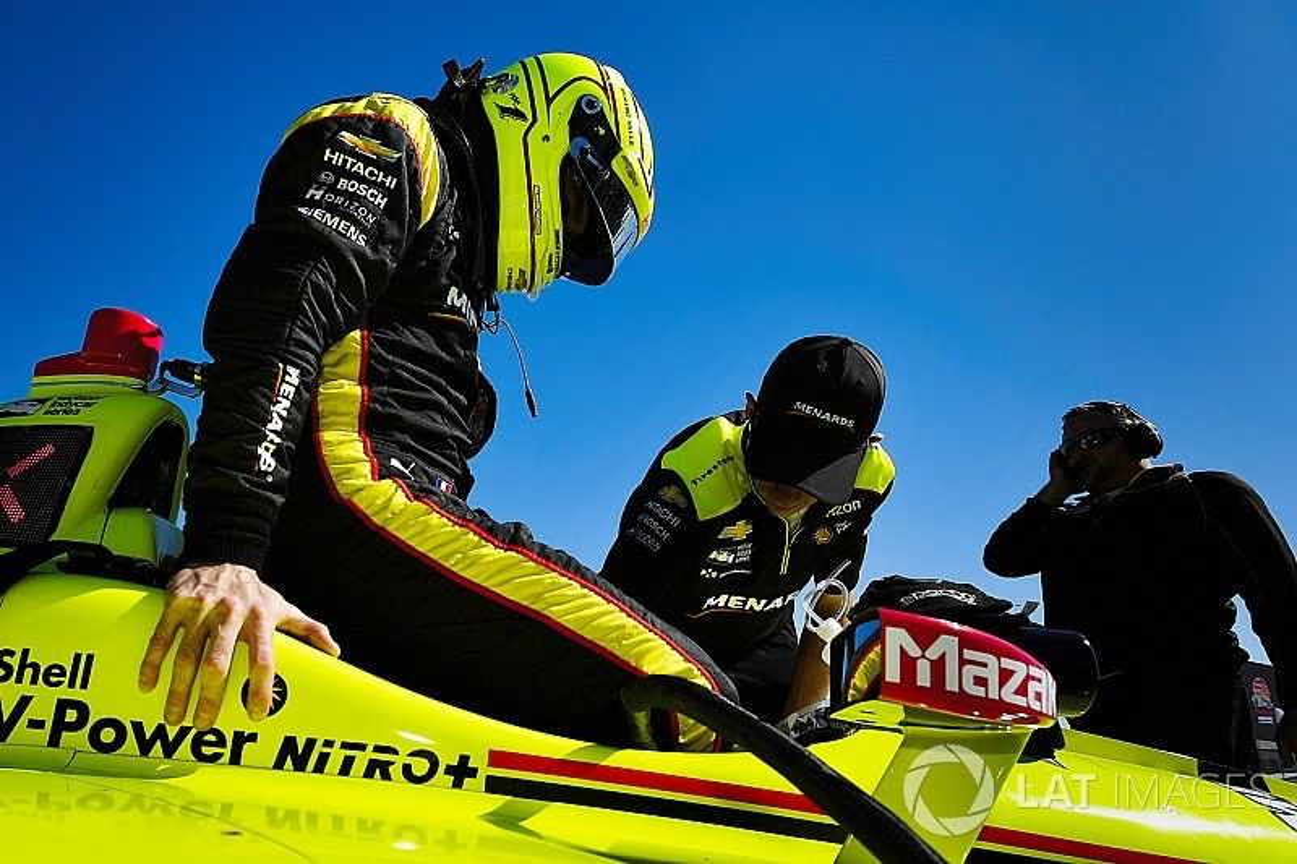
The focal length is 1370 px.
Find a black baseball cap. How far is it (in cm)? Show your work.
Pixel: (816, 415)
Edges: (791, 485), (843, 336)
Span in pixels = sqrt((843 - 791)^2 + (485 - 336)^2) = 158 px
Actual span: about 22.7 cm
Distance = focal length * actual span / span in pixels = 1370 * 22.7 / 158 = 196.8 cm
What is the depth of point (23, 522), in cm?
125.1
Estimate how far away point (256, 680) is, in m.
1.12
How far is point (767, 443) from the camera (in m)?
1.96
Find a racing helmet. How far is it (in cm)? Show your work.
Pixel: (566, 171)
Edges: (566, 54), (569, 278)
Span in pixels = sqrt((569 - 566)^2 + (278 - 54)^2) = 224 px
Actual span: about 27.3 cm
Distance = focal length * actual span / span in pixels = 1370 * 27.3 / 224 = 167.0 cm
